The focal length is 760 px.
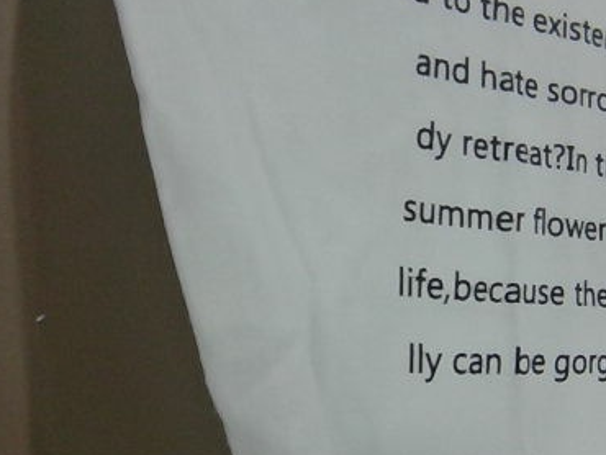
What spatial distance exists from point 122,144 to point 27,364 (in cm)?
5.8

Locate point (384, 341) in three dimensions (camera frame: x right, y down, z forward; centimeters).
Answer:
(2.3, 3.2, 21.5)

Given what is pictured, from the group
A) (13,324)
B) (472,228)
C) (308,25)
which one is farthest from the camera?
(472,228)

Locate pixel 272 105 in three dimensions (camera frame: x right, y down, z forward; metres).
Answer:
(-0.008, -0.033, 0.206)

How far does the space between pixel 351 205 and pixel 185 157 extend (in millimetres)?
52

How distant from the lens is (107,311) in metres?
0.187

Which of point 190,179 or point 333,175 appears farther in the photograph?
point 333,175

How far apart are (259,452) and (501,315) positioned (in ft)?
0.313

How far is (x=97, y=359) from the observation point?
0.607ft

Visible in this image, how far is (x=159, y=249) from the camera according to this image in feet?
0.637

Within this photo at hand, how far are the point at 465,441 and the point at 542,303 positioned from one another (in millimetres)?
51

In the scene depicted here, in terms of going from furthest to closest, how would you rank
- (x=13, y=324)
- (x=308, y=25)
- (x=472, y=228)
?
(x=472, y=228)
(x=308, y=25)
(x=13, y=324)

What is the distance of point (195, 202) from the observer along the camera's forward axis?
0.606ft

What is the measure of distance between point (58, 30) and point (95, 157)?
32mm

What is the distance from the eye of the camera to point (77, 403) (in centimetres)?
18.2

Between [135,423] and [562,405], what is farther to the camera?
[562,405]

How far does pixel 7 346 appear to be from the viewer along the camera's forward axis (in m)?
0.176

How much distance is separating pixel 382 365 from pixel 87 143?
0.328 feet

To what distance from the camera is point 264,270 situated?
19.1 centimetres

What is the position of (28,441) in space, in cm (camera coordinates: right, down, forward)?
(-6.4, 5.0, 17.7)

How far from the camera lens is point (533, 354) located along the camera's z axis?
23.8 centimetres

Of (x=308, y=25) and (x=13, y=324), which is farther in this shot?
(x=308, y=25)

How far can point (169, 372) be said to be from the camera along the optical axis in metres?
0.193
